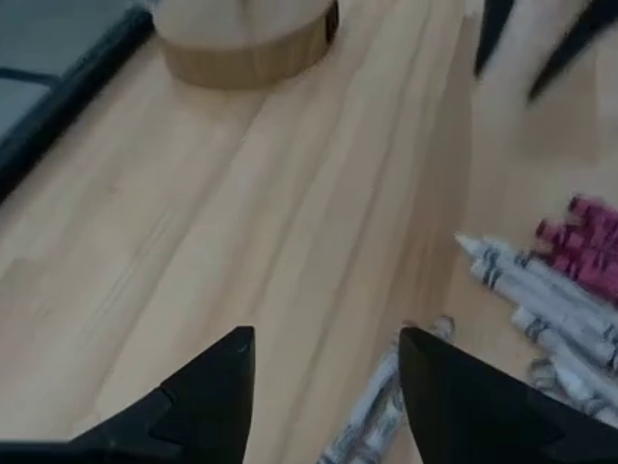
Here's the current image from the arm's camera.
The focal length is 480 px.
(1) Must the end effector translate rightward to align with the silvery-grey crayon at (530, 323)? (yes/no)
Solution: Yes
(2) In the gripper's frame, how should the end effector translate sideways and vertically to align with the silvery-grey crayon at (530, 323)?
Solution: Right: 3.8 inches; down: 1.5 inches
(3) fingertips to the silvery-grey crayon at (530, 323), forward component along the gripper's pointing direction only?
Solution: 3.6 inches
